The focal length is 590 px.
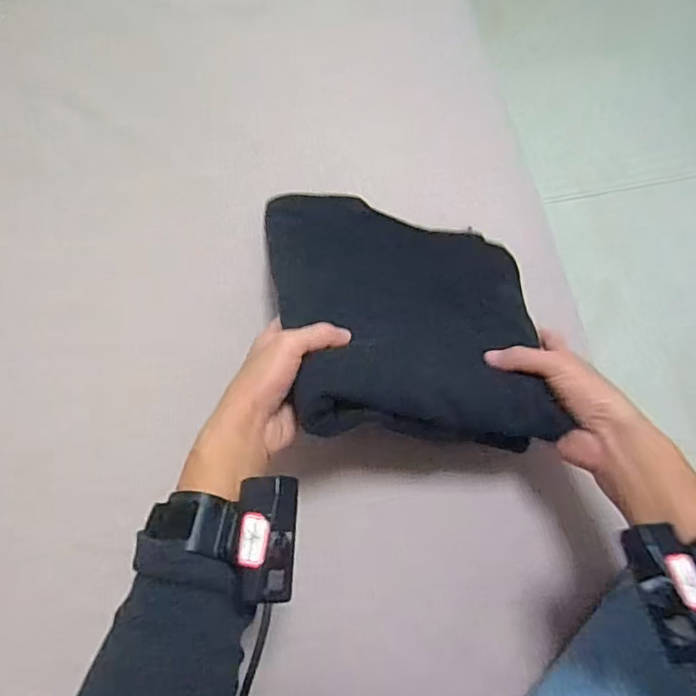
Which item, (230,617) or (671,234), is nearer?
(230,617)

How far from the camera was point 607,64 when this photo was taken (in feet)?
4.601

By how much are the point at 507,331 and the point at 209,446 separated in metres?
0.268

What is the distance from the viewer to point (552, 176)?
1.249 m

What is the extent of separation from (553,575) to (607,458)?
144mm

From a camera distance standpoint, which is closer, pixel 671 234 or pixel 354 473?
pixel 354 473

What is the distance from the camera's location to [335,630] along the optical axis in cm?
50.4

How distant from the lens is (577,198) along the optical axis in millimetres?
1239

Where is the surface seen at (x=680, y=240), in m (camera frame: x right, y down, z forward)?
(0.665, -0.218, 1.159)

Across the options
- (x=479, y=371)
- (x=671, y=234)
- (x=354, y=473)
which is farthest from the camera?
(x=671, y=234)

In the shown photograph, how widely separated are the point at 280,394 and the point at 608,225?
1046mm

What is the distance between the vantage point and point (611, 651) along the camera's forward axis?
46.4 cm

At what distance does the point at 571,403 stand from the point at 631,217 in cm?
93.0

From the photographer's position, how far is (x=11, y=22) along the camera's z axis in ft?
2.230

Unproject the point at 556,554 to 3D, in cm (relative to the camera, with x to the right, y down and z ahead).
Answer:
(17.6, 17.2, 51.3)

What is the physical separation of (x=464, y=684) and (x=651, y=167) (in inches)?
41.45

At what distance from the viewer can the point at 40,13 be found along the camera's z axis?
2.247 feet

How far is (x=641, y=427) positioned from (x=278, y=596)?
0.264m

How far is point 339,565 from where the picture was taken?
0.513 m

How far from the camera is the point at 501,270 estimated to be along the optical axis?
553 mm

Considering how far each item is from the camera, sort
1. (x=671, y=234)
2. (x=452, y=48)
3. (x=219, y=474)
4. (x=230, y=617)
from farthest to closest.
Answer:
(x=671, y=234) > (x=452, y=48) > (x=219, y=474) > (x=230, y=617)

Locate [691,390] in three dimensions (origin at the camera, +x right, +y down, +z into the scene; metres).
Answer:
(0.674, 0.079, 1.164)

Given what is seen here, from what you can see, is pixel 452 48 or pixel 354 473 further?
pixel 452 48
